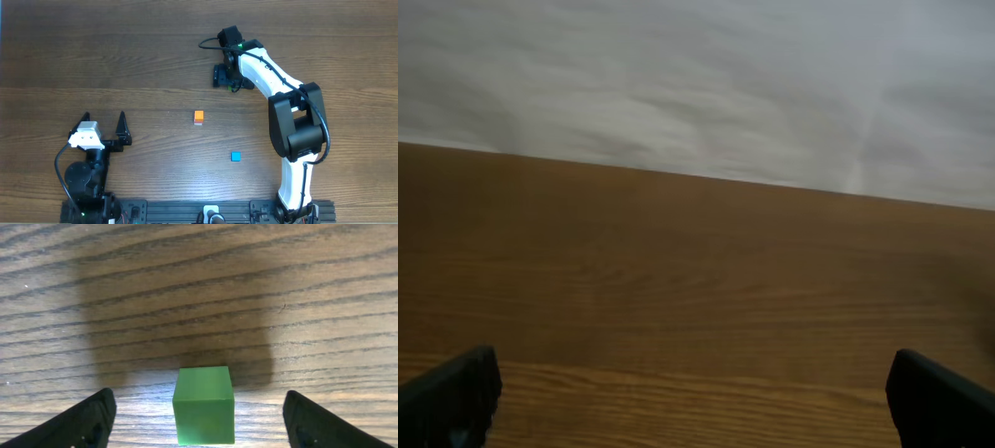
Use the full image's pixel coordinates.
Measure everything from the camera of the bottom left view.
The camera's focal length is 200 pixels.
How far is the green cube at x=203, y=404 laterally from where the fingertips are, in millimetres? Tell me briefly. Probably 2 mm to the right.
